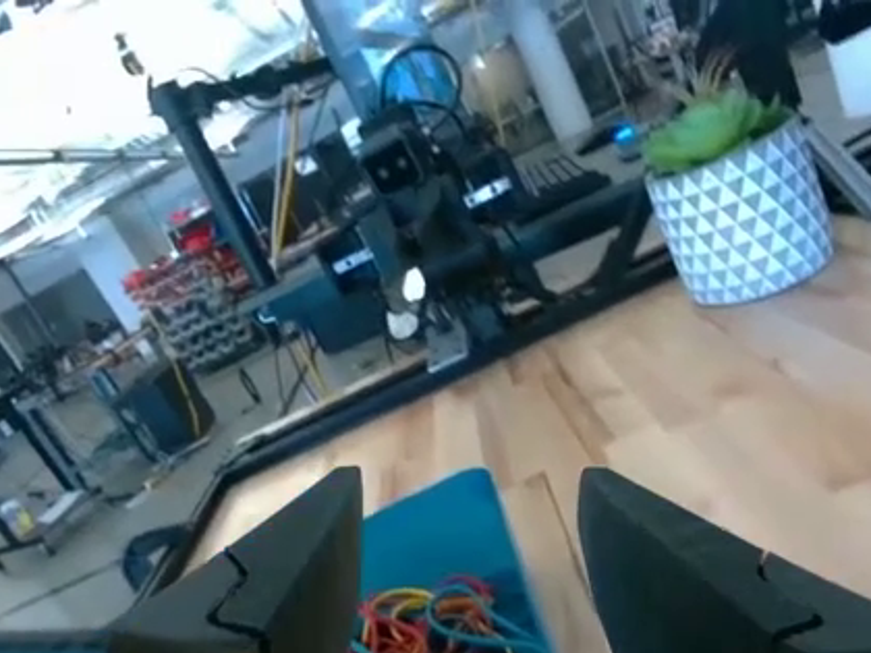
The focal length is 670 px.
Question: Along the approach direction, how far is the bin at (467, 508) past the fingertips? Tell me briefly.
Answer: Roughly 259 millimeters.

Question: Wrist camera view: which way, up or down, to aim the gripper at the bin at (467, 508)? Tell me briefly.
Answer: Needs to go down.

